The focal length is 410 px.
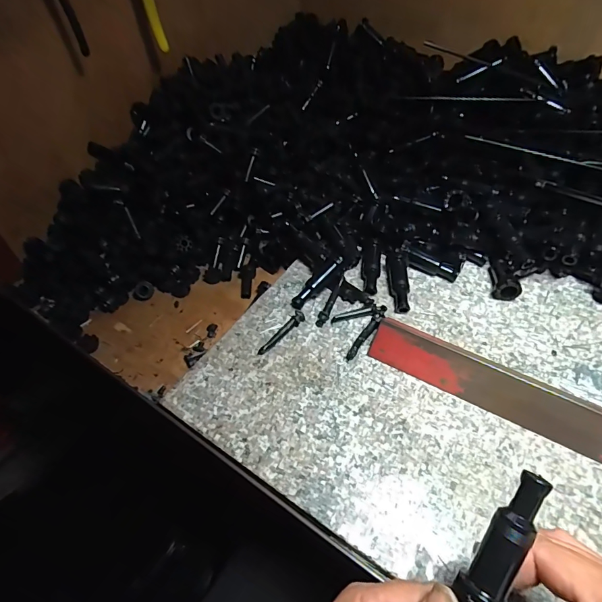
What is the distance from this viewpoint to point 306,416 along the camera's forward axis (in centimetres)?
34.0

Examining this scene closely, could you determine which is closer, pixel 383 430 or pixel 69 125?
pixel 383 430

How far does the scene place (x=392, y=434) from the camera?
0.33 metres

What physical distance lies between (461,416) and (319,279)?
180 mm

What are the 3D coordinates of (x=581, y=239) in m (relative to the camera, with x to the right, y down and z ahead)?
(0.283, -0.062, 0.412)

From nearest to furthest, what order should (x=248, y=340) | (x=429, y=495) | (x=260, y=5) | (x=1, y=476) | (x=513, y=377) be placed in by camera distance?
1. (x=429, y=495)
2. (x=513, y=377)
3. (x=248, y=340)
4. (x=260, y=5)
5. (x=1, y=476)

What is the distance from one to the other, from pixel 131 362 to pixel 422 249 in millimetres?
329

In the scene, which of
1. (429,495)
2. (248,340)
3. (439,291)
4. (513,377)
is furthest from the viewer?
(439,291)

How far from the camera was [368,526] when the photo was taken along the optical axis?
288mm

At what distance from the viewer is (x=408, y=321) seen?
40.4 cm

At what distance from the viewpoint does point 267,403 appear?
13.72 inches

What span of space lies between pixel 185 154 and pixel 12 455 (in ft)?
3.71

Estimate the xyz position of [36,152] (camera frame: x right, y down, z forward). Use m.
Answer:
(-0.329, -0.184, 0.507)

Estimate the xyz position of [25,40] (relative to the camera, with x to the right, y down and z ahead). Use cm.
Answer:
(-25.8, -24.3, 38.2)

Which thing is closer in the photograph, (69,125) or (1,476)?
(69,125)

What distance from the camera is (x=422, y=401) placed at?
348mm

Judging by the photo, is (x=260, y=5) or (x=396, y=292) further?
(x=260, y=5)

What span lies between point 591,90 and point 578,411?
0.38 metres

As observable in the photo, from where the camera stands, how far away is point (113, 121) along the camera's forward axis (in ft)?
1.59

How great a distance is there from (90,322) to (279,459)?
0.27 metres

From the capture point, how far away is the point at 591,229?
0.41m

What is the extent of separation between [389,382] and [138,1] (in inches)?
18.27

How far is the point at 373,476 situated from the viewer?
0.31 meters
